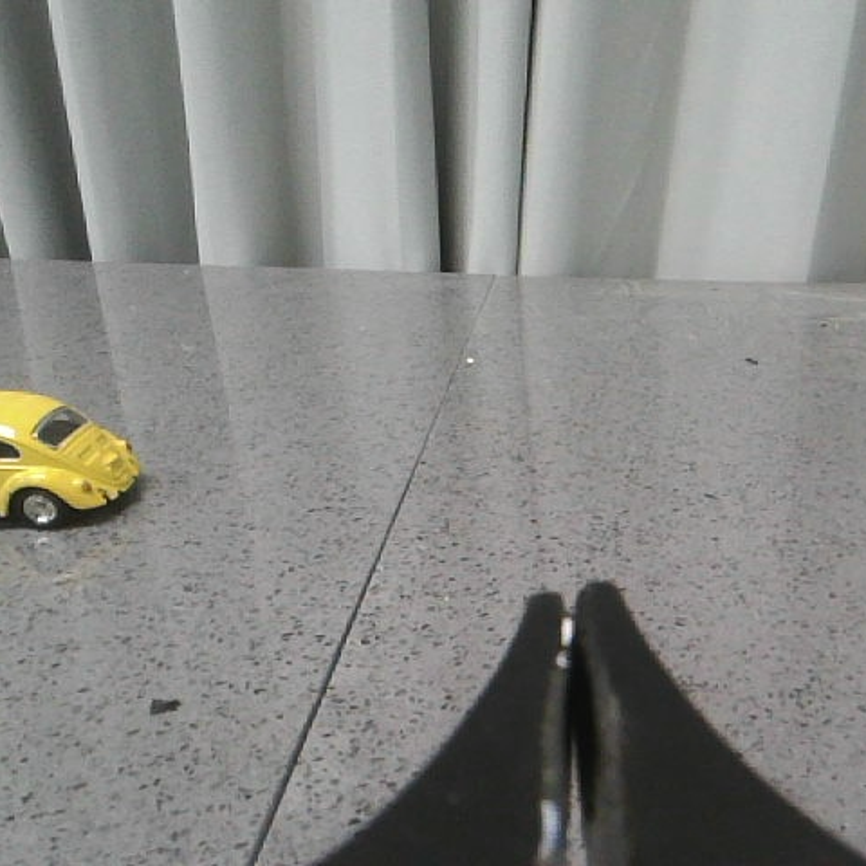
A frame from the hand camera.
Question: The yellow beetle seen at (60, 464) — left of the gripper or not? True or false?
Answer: true

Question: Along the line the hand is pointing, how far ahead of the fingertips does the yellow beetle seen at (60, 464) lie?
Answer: approximately 19.7 centimeters

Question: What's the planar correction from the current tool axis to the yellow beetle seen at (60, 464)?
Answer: left: 18.7 centimeters; down: 6.0 centimeters

